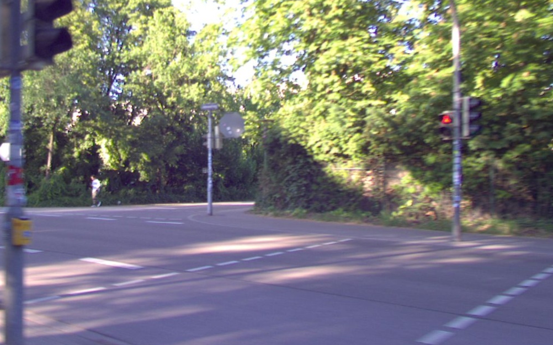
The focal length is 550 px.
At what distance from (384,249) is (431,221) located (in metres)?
5.25

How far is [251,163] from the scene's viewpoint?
148 ft

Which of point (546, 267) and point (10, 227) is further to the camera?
point (10, 227)

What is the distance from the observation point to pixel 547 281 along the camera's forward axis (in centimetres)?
857

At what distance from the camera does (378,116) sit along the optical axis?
16.6 meters

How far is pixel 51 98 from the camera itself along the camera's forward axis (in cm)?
2703

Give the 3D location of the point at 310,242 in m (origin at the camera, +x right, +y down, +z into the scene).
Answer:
(0.75, 1.58, 12.98)

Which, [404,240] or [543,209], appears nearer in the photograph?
[404,240]

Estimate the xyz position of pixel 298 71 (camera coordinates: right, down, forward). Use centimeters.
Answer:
(79, -389, 2212)

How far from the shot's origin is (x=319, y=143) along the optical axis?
18.1 m

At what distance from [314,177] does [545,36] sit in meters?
7.68

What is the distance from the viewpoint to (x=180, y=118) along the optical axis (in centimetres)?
3588

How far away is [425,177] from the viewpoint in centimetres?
1645

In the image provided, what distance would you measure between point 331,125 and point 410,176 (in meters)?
2.80

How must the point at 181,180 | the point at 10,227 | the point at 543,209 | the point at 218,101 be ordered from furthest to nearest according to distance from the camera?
the point at 181,180, the point at 218,101, the point at 10,227, the point at 543,209

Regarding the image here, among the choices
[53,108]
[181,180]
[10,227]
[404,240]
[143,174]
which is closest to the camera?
[404,240]

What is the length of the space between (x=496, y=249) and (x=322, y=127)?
720 centimetres

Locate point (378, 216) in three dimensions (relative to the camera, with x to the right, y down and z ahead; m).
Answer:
(3.05, 1.31, 17.59)

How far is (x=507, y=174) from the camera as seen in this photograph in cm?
1606

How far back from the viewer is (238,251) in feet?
36.9

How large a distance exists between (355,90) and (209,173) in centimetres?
2459

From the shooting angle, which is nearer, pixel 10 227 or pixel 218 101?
pixel 10 227

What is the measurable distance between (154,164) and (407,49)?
18.1m
